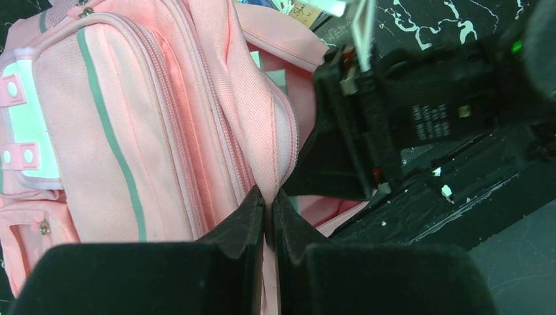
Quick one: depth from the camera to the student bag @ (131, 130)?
6.1 inches

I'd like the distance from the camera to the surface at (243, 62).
5.3 inches

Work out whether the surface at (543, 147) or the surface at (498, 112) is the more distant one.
The surface at (543, 147)

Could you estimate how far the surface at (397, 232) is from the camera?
14.9 inches

